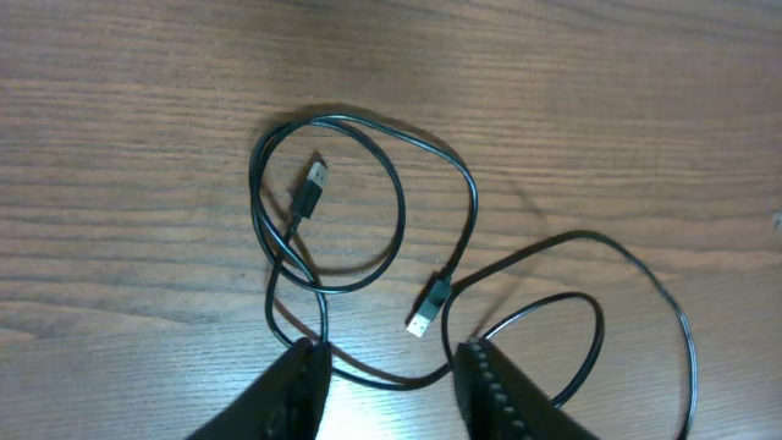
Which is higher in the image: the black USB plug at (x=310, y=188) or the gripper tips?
the black USB plug at (x=310, y=188)
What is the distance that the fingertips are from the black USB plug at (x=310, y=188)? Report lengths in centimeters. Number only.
16.0
